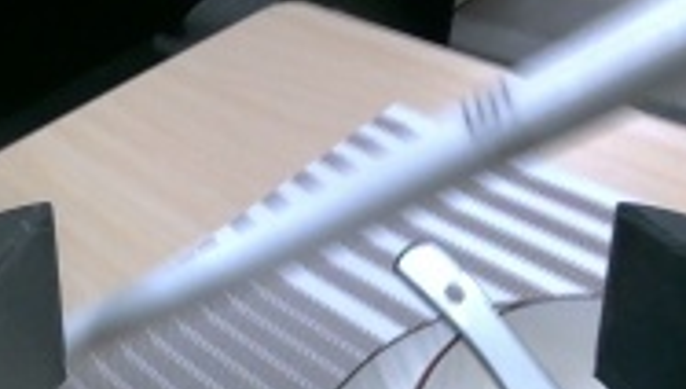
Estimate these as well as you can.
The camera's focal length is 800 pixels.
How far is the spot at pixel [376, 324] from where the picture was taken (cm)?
around 35cm

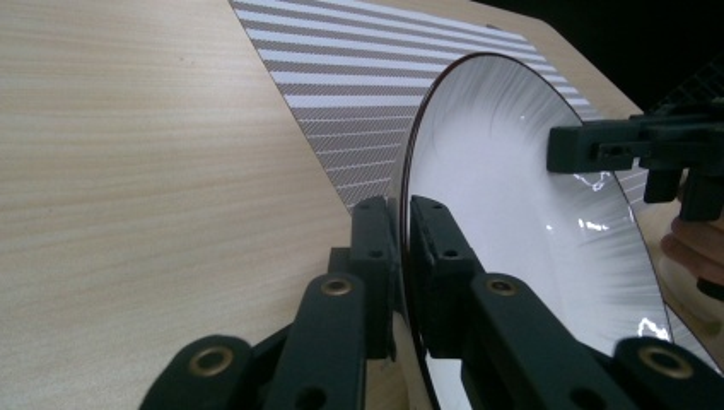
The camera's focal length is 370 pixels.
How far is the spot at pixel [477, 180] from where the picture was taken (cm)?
around 18cm

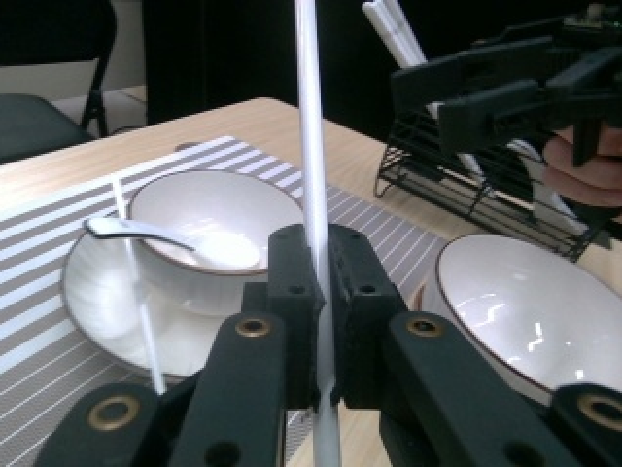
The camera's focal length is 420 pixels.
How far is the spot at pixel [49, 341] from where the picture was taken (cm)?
around 24cm

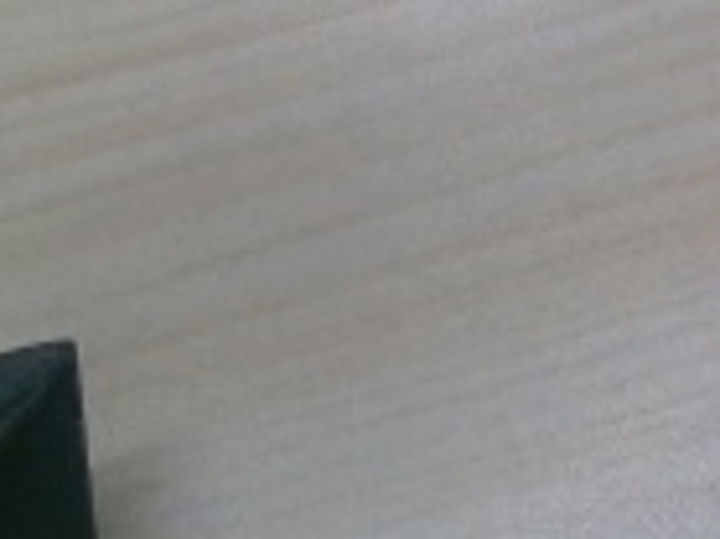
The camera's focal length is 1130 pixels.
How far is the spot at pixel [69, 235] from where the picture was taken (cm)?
around 12cm

